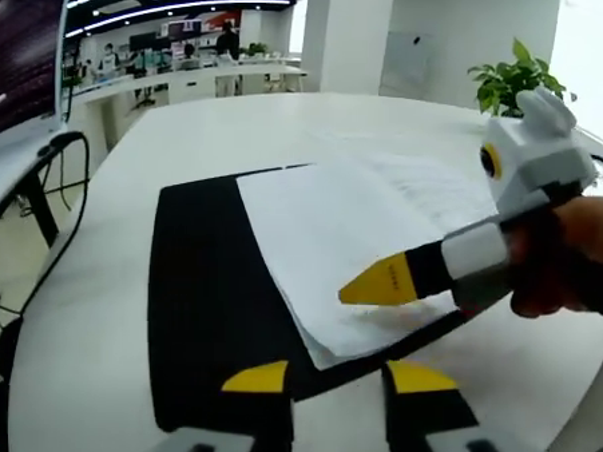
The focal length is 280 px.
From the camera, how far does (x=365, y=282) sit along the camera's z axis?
164 mm

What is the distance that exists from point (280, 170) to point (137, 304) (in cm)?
27.5

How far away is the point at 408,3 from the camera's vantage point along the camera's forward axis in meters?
2.73

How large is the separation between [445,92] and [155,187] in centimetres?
325.4

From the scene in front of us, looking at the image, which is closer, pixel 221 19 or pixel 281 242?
pixel 281 242

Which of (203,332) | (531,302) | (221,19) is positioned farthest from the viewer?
(221,19)

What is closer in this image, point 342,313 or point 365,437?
point 365,437

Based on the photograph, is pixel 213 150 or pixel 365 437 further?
pixel 213 150

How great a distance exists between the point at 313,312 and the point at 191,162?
0.35 metres

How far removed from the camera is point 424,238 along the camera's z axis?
0.898 ft

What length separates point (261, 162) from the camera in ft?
1.44

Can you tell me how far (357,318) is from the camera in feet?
0.66

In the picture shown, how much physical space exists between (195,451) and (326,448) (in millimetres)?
114

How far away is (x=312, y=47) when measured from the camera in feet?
8.59

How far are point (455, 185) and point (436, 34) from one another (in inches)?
131.81

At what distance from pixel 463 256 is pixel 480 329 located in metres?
0.11

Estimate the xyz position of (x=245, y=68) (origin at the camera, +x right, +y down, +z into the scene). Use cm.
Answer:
(-57.4, -148.1, 234.2)

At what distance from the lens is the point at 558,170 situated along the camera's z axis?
0.358ft

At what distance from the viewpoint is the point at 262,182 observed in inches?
14.88

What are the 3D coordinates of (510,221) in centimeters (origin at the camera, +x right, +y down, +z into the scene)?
(10.6, -0.3, 11.5)

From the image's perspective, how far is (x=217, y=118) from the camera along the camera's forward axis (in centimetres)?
68.9

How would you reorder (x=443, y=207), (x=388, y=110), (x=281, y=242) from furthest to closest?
(x=388, y=110) → (x=443, y=207) → (x=281, y=242)

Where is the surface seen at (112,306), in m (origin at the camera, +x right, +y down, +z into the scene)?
(-0.169, 0.068, 0.200)
